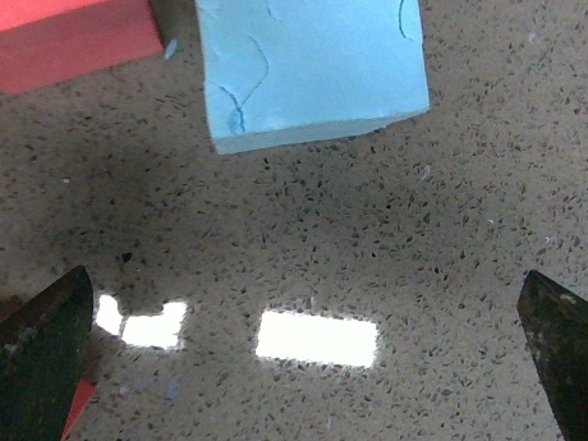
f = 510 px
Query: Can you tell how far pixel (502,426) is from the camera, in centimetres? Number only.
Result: 21.8
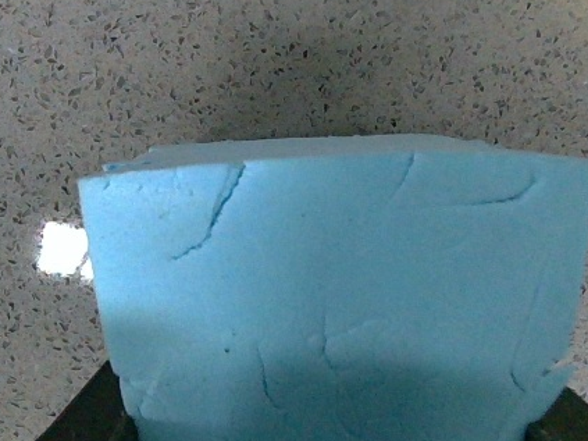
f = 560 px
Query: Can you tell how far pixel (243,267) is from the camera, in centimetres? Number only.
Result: 6.6
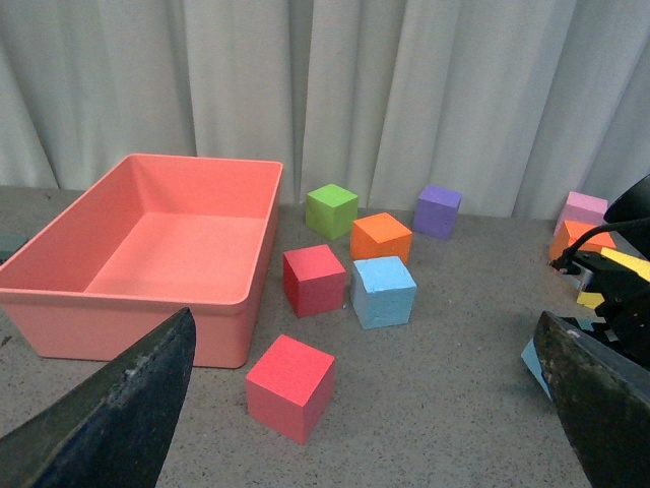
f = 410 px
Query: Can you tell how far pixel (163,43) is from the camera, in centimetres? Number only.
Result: 61.9
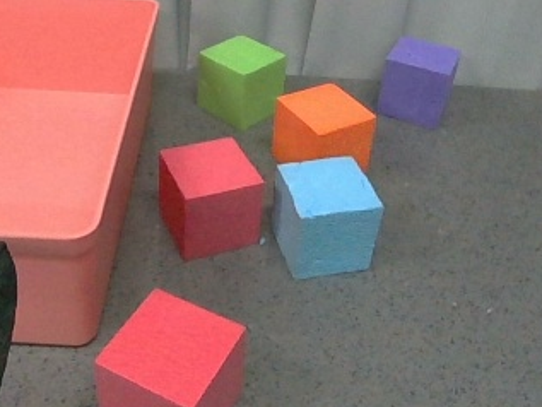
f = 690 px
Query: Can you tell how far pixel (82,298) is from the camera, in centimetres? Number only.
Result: 40.3
